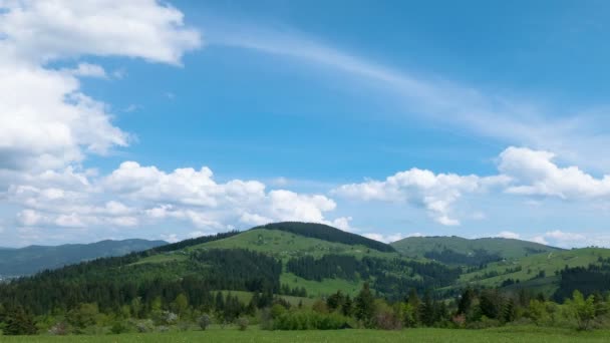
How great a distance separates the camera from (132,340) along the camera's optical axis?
5341 cm

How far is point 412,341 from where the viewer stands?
52.3 metres

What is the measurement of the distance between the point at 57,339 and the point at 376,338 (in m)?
37.2

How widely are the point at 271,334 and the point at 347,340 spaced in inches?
864

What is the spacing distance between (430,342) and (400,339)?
4847 millimetres

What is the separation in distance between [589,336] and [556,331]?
8247mm

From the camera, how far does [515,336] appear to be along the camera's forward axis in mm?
64188

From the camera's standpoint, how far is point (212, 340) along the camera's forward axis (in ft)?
183

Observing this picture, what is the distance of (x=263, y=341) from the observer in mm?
54219

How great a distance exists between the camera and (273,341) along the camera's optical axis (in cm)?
5350

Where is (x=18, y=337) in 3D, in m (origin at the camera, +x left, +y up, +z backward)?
(36.25, -21.01, -61.81)

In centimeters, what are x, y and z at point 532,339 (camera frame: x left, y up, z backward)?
(-2722, -2013, -5850)

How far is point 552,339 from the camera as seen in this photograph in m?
60.4

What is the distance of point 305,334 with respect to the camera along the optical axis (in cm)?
7731

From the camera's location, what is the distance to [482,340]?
185 ft

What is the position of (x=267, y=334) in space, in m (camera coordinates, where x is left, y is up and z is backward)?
(5.78, -25.06, -75.06)

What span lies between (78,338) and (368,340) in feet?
121
